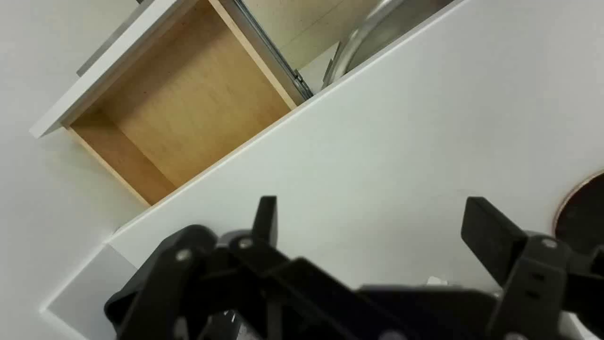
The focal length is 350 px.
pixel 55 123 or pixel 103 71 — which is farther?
pixel 55 123

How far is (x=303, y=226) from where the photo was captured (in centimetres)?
59.8

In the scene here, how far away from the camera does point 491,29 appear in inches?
16.59

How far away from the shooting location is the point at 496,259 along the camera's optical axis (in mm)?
133

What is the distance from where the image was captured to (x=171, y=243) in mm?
579

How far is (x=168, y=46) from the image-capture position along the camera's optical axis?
2.095ft

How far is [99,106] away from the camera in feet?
2.27

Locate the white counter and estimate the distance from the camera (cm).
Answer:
(377, 156), 51.8 cm

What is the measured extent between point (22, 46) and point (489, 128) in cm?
82.5

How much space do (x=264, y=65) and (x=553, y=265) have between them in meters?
0.51

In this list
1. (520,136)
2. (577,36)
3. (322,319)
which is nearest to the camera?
(322,319)

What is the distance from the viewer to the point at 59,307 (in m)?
0.58

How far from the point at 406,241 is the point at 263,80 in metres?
0.39

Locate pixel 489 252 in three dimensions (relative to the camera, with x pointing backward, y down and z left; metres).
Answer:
(-0.138, 0.032, -0.073)

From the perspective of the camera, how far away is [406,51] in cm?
44.6

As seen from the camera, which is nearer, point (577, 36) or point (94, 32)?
point (577, 36)

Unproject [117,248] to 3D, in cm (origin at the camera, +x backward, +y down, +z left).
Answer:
(-68.8, 15.2, 37.1)

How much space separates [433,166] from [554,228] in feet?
0.72
